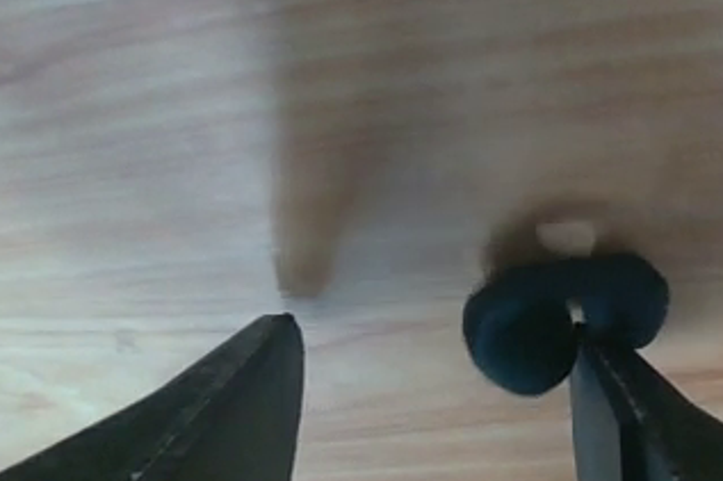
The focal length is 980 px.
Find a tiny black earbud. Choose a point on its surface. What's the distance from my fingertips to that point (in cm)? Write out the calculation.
Where the fingertips would meet: at (432, 336), depth ≈ 14.9 cm
Tiny black earbud: at (559, 313), depth ≈ 13.8 cm
Ahead = object depth − fingertip depth = 13.8 − 14.9 = -1.1 cm
Right of the fingertips ≈ 1.8 cm
Down from the fingertips ≈ -0.4 cm
Distance = √(ahead² + right² + down²) = √((-1.1)² + 1.8² + (-0.4)²) = 2.1 cm
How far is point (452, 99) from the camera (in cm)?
11.3
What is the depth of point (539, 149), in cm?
11.9
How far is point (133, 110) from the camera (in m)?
0.119
